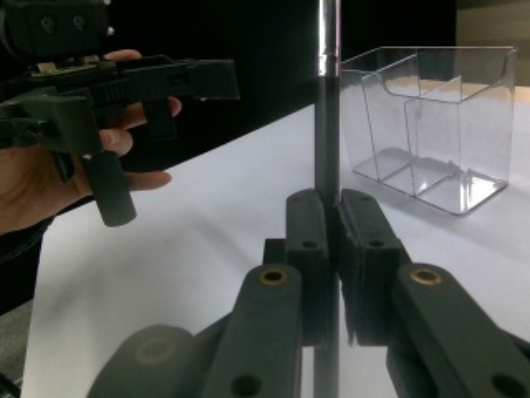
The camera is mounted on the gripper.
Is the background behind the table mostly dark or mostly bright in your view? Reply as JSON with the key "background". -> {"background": "dark"}
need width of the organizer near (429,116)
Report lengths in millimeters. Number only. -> 124
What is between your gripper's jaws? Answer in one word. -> Pole
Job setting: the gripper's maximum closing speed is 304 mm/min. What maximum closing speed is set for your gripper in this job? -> 304 mm/min
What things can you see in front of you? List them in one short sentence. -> I can see a white table, a clear plastic organizer, an upright pole, my gripper's jaws, and a hand holding a black device.
